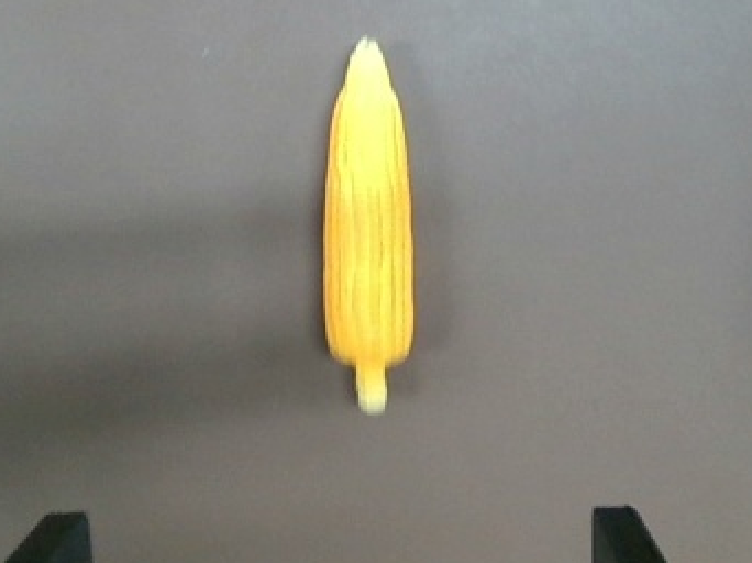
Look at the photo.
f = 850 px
In the tool frame, the corn seen at (368, 232)'s up/down displacement from the approach line is 0.013 meters up.
The gripper's remaining advance to be level with the corn seen at (368, 232) is 0.303 meters.
